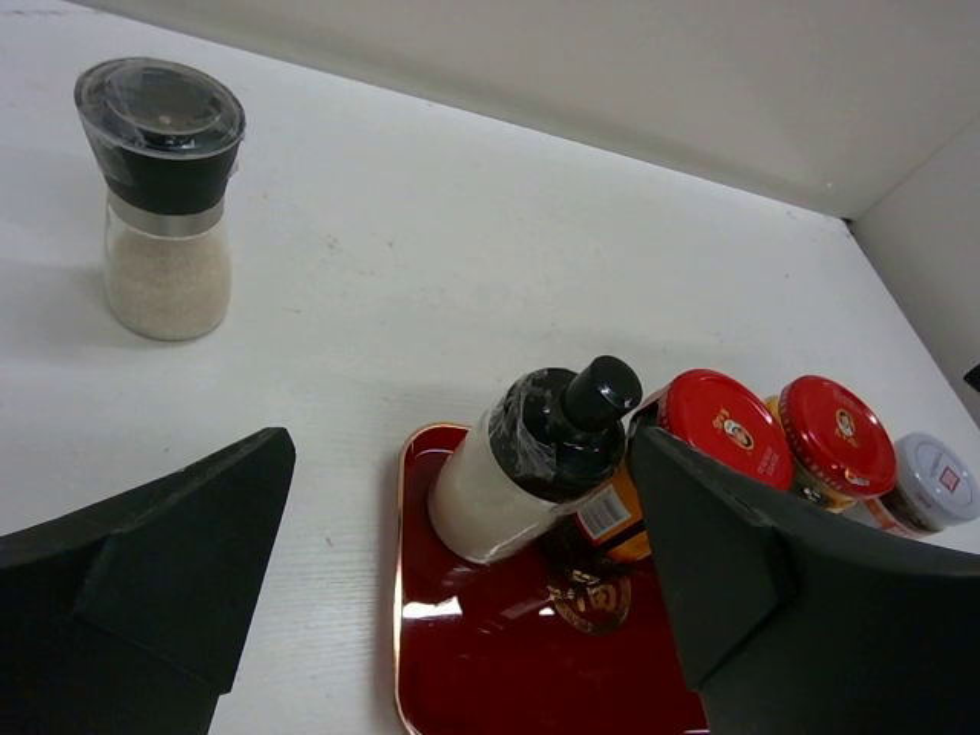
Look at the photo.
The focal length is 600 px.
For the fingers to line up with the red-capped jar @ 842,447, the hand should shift 0.176 meters right.
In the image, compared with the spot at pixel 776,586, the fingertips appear higher.
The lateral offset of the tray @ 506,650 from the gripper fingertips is 0.019 meters right.
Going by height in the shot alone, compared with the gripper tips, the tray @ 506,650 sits lower.
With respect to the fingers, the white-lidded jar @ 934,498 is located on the right.
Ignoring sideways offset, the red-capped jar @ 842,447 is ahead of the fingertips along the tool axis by 0.069 meters.
